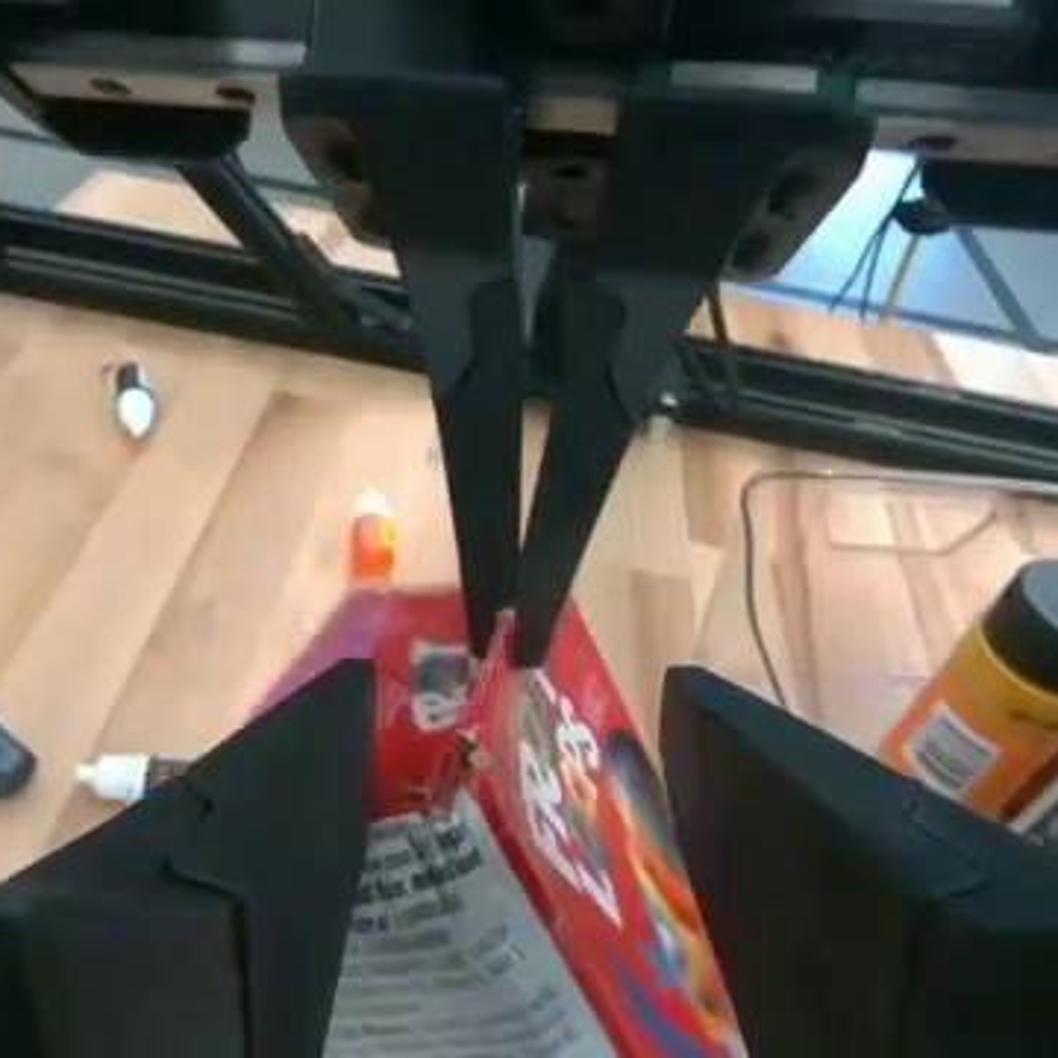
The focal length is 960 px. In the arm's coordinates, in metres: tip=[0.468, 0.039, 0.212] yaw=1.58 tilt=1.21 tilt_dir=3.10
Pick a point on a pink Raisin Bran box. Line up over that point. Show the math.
Pink Raisin Bran box: at (524, 944)
Where the gripper would land: (523, 751)
Gap right in the picture ≈ 0.003 m
Gap up in the picture ≈ -0.017 m
Picture right, in the arm's axes = (cos(yaw), sin(yaw)) = (cos(1.58), sin(1.58)) = (-0.009, 1.000)
Picture up, in the arm's axes = (-sin(yaw), cos(yaw)) = (-1.000, -0.009)
Move = gap right · picture right + gap up · picture up = 0.003 · (-0.009, 1.000) + (-0.017) · (-1.000, -0.009) = (0.017, 0.003) m
Target = tip + move = (0.468, 0.039) + (0.017, 0.003) = (0.485, 0.042) m
Length of the move = √(0.017² + 0.003²) = 0.017 m
Lined up before moving (within 0.02 m)? 0.017 < 0.02, so yes
